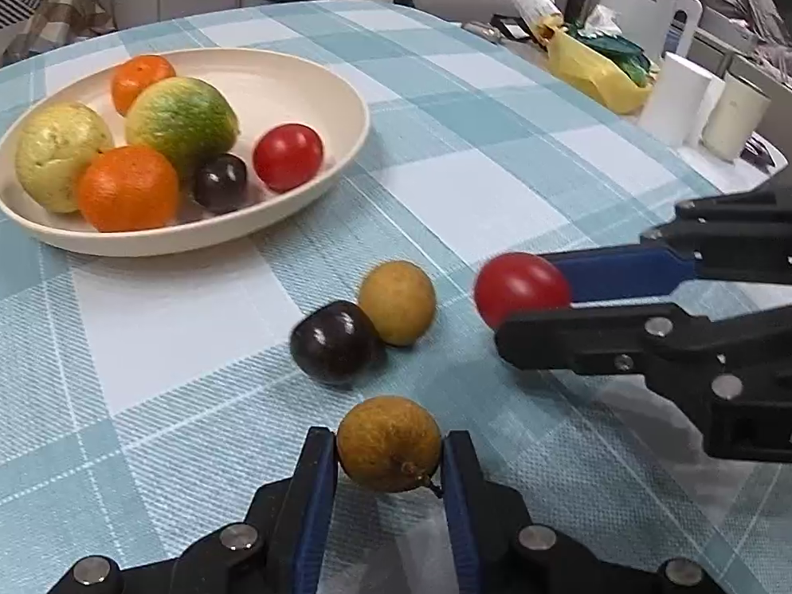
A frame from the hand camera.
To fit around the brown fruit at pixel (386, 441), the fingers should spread 26 mm.
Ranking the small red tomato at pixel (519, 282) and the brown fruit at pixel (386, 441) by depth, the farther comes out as the small red tomato.
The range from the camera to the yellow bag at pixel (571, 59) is 588 mm.
